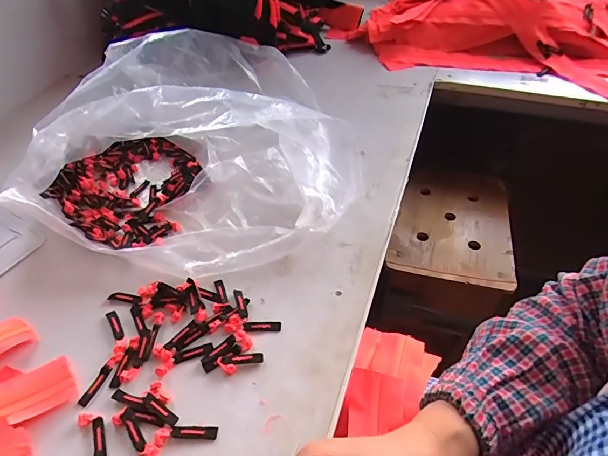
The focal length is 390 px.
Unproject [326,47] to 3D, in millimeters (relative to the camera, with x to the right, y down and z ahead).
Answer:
(60, -485, 1061)

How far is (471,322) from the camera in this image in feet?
2.75

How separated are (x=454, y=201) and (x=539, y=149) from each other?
327 millimetres

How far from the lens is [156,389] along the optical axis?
43.9 cm

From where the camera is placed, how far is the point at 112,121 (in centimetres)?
58.3

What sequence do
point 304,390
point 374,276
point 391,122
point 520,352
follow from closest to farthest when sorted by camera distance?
point 520,352
point 304,390
point 374,276
point 391,122

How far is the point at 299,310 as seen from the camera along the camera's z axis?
1.670ft

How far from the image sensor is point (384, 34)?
3.430 feet

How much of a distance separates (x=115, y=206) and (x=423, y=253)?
1.924 ft

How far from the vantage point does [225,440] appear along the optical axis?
1.338 ft

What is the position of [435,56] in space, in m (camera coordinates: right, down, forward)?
(0.339, -0.440, 1.014)

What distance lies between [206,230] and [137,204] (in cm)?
15.1

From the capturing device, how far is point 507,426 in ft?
0.88

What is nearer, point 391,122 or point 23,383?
point 23,383

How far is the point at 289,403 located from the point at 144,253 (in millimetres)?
287

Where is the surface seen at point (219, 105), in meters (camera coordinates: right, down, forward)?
(-0.146, -0.212, 0.683)

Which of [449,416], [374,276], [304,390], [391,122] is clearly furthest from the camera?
[391,122]

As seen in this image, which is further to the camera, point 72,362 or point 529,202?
point 529,202

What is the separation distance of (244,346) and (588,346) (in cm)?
33.9

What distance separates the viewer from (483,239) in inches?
33.60

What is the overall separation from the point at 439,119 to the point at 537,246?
53.6cm

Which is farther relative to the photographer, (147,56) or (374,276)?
(147,56)

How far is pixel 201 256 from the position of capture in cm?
56.4
